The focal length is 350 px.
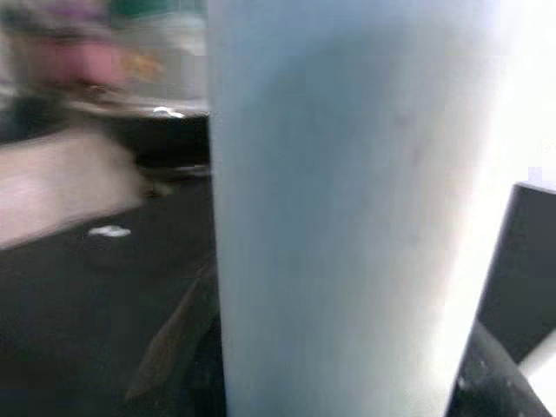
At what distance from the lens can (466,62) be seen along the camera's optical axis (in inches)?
1.91

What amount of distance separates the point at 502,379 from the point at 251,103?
0.060 metres

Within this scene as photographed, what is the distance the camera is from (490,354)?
0.197 feet

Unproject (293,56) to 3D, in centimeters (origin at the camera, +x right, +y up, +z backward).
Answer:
(0.2, 2.1, -4.9)

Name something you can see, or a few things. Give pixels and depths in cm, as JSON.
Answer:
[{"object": "leg", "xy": [347, 208], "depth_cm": 5.5}]

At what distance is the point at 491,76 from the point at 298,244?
0.038 m

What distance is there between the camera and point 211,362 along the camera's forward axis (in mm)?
61

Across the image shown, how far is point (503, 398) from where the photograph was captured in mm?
56

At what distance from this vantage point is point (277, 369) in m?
0.058

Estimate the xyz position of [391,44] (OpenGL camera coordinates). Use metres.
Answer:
(0.015, 0.021, -0.047)

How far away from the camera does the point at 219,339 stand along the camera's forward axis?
0.206 ft

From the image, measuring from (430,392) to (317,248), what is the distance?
0.031 m

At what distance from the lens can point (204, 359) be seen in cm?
6.0

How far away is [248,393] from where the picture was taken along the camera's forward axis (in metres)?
0.062
